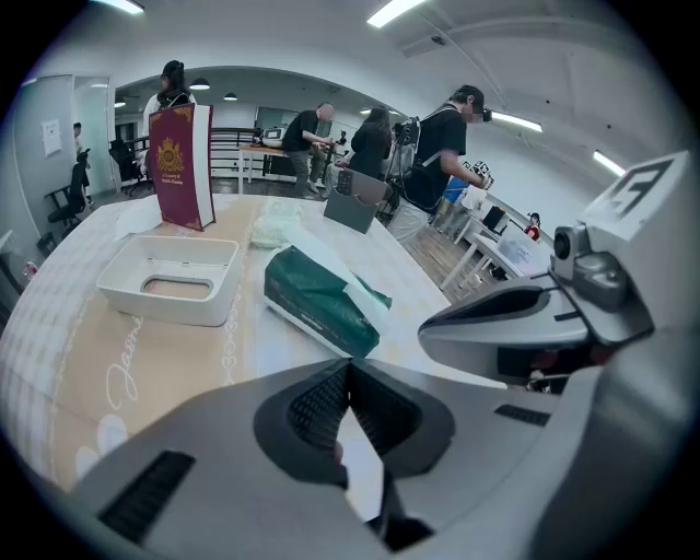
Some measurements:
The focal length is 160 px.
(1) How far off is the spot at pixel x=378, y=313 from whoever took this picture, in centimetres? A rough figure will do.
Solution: 16 cm.
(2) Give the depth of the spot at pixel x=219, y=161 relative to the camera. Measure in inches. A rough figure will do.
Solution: 90 in.
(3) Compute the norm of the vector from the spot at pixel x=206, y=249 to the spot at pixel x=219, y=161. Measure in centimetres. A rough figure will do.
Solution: 385 cm.
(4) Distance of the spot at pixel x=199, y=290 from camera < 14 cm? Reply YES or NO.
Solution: NO.
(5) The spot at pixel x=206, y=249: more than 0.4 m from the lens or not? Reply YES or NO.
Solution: NO.
